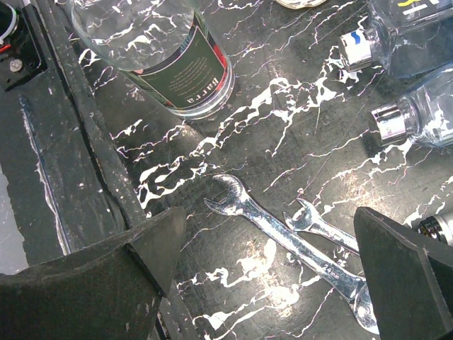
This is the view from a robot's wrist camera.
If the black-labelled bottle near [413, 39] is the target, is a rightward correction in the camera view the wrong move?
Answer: no
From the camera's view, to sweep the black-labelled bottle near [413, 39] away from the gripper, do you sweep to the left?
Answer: no
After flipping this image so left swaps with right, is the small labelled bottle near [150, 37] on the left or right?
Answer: right
